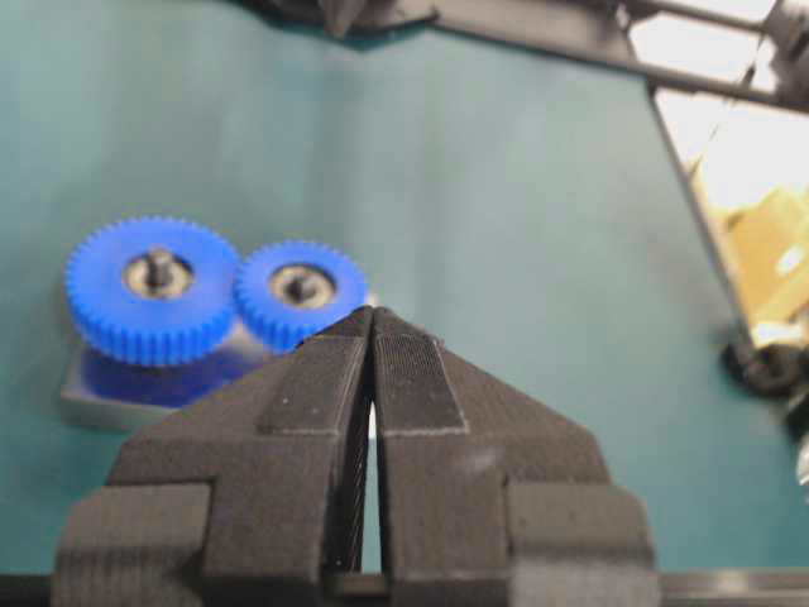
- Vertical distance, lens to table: 35.2 centimeters
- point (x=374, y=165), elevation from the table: 0.0 centimeters
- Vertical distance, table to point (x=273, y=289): 7.3 centimeters
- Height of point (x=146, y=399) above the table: 2.2 centimeters
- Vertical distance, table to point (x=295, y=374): 27.7 centimeters
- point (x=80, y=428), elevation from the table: 0.0 centimeters
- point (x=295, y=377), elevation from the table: 27.8 centimeters
